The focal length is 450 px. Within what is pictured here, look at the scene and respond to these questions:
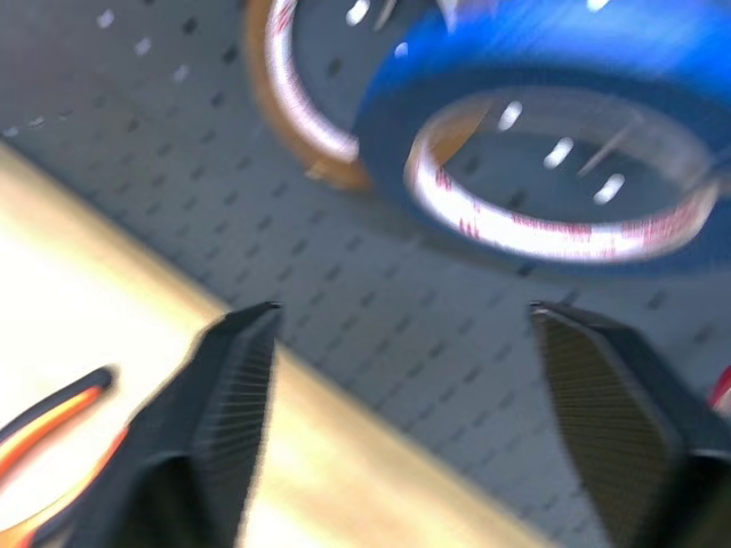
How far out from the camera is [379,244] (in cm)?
21.9

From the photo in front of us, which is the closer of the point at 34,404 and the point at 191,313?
the point at 34,404

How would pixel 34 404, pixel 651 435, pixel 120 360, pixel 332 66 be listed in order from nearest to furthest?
1. pixel 651 435
2. pixel 332 66
3. pixel 34 404
4. pixel 120 360

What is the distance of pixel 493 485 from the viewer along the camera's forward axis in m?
0.292

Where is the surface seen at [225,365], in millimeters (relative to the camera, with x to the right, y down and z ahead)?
(-21, 15, 70)

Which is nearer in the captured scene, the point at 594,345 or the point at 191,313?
the point at 594,345

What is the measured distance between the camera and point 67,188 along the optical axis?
29.5cm

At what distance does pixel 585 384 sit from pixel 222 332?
65mm

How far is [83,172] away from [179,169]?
0.082 m

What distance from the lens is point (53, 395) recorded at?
0.734ft

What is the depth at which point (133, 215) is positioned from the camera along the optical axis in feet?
0.926

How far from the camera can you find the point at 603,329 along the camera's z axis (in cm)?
7.7

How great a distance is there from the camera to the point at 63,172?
287 mm

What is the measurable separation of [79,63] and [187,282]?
0.137 m

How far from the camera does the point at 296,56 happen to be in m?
0.175

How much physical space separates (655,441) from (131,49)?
25.1 centimetres

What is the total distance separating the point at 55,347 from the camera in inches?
9.70

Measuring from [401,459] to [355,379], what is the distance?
6.5 centimetres

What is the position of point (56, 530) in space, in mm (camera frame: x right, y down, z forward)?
(-129, 109, 188)

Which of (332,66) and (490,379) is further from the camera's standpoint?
(490,379)

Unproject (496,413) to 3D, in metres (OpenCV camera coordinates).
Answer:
(0.078, 0.080, 0.256)

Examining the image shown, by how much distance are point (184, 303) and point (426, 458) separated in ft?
0.629

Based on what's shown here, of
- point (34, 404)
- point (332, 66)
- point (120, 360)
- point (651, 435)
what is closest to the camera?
point (651, 435)
